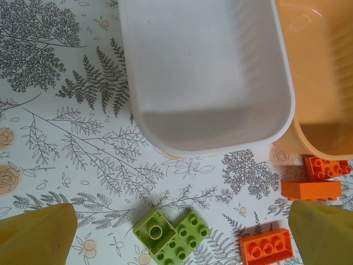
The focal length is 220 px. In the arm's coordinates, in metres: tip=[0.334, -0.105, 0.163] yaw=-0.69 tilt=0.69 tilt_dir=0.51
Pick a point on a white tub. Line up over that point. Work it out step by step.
White tub: pixel (209, 149)
Where the gripper would land: (142, 189)
Gap right in the image: about 0.050 m
Gap up in the image: about 0.036 m
Image right, in the arm's axes = (cos(yaw), sin(yaw)) = (cos(-0.69), sin(-0.69)) = (0.771, -0.637)
Image up, in the arm's axes = (-sin(yaw), cos(yaw)) = (0.637, 0.771)
Move = gap right * image right + gap up * image up = 0.050 * (0.771, -0.637) + 0.036 * (0.637, 0.771) = (0.061, -0.004) m
Goal = tip + move = (0.334, -0.105) + (0.061, -0.004) = (0.395, -0.109) m
Distance to move = sqrt(0.061^2 + (-0.004)^2) = 0.061 m
Lined up already (within 0.02 m)? 0.061 >= 0.02, so no
